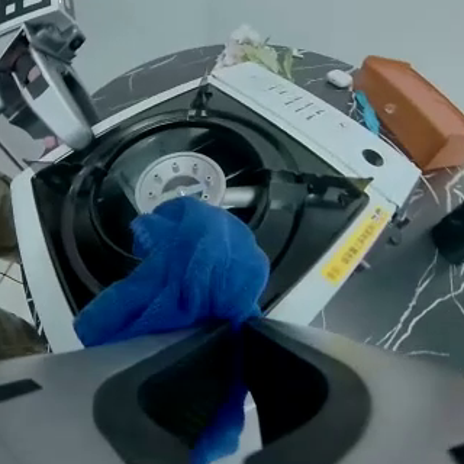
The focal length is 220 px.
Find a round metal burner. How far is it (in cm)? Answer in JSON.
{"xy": [177, 183], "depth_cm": 17.3}
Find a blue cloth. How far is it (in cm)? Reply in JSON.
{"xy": [189, 267], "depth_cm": 10.1}
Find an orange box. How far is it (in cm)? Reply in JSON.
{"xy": [416, 115], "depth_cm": 28.3}
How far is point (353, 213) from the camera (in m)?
0.16
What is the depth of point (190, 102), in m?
0.22
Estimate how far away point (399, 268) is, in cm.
21.4
